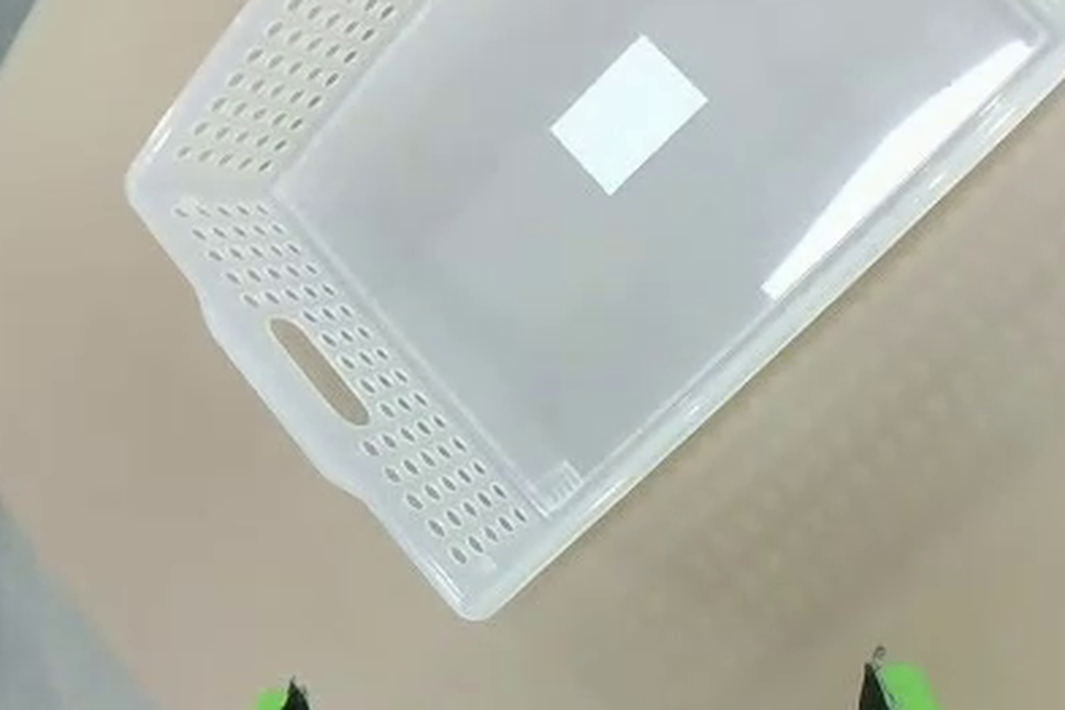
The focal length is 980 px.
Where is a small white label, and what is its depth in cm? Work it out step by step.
Position in the image: (630, 112)
Edge pixels: (577, 163), (675, 65)
Apparent span = sqrt((675 - 577)^2 + (163 - 65)^2) = 139 px
Physical span: about 5.1 cm
Distance = focal length * physical span / apparent span = 980 * 5.1 / 139 = 36.0 cm
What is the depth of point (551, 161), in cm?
35.9
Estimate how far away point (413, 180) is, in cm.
37.9
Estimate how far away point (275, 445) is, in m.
0.421
